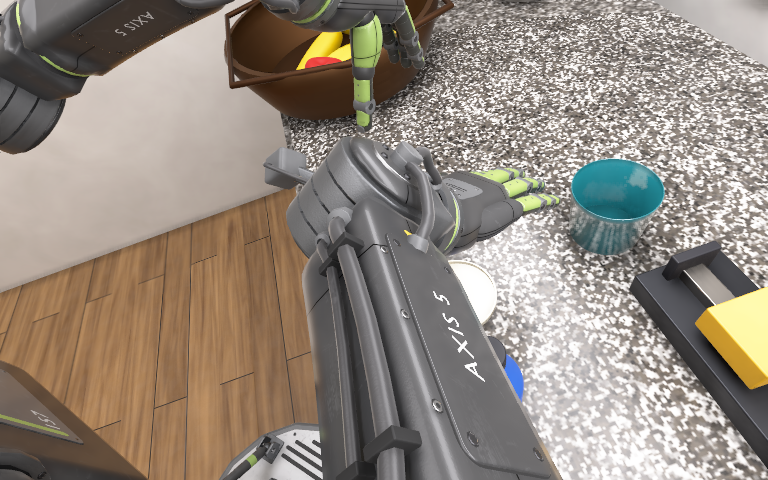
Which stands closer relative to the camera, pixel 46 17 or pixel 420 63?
pixel 46 17

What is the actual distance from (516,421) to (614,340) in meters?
0.41

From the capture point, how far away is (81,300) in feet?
6.45

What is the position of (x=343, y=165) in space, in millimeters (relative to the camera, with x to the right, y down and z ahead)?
(-20, -36, 206)

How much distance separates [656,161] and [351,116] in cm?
52.6

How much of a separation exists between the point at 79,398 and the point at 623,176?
199.4cm

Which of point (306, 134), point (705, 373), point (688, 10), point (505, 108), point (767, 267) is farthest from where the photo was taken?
point (688, 10)

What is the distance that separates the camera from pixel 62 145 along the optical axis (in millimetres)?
1652

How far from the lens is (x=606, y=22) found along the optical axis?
0.83m

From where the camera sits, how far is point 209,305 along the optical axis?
1.78 metres

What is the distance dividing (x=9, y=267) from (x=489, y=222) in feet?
8.31

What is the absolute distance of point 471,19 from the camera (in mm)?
948

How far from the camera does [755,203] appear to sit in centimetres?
53.6

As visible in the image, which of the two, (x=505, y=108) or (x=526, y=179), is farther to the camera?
(x=505, y=108)

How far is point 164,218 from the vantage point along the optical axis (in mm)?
2048

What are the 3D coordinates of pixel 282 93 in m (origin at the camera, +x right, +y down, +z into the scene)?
(-0.181, -0.262, 0.753)

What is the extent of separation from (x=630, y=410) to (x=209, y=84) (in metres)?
1.70

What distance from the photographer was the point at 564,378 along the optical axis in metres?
0.46

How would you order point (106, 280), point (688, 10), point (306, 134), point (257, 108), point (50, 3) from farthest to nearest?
point (106, 280), point (257, 108), point (688, 10), point (306, 134), point (50, 3)

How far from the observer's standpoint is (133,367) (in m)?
1.68

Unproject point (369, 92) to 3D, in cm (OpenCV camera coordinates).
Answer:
(-1.5, -14.8, 42.3)

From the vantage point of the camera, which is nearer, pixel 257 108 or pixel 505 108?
pixel 505 108

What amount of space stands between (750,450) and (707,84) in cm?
55.6
